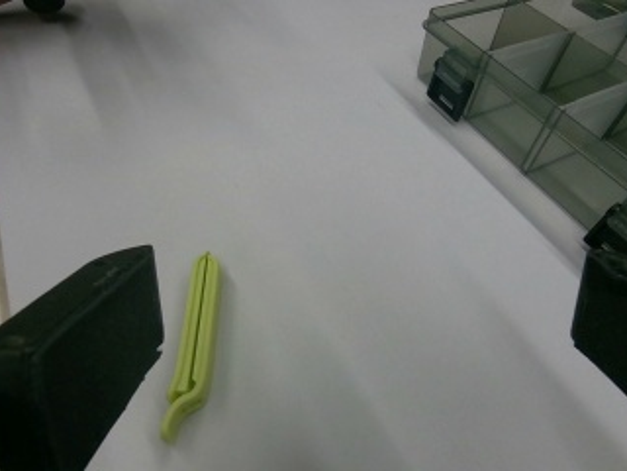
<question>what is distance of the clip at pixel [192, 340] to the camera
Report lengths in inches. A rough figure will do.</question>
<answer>approximately 6 in</answer>
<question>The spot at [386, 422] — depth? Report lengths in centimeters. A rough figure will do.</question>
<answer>approximately 14 cm</answer>
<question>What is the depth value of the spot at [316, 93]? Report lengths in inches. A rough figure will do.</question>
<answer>approximately 10 in</answer>
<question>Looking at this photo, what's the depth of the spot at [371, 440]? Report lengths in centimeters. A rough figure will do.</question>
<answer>approximately 14 cm</answer>
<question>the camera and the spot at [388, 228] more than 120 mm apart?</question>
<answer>yes</answer>
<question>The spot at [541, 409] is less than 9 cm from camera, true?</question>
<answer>no</answer>
